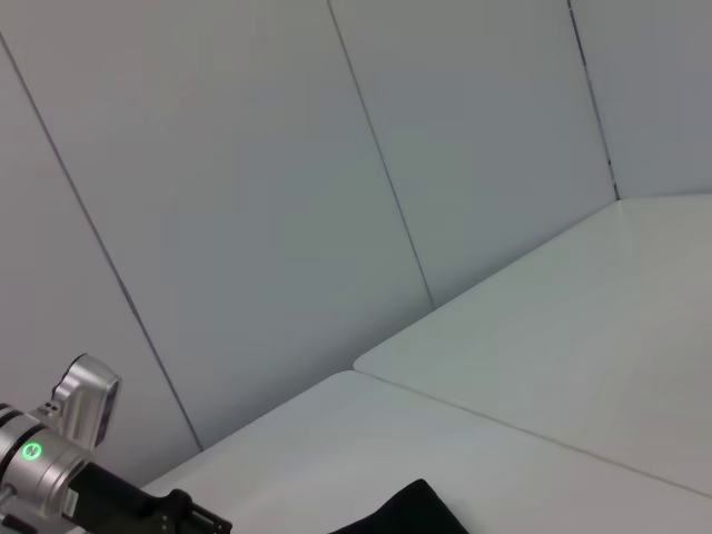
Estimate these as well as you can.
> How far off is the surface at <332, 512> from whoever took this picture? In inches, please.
24.0 in
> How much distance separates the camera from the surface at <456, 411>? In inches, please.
27.4 in
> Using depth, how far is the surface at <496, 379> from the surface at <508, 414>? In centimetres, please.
7.5 cm
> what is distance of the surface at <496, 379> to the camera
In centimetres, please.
72.8 cm
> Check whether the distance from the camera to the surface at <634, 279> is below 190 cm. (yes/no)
yes
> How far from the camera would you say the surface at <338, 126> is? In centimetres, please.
92.5 cm
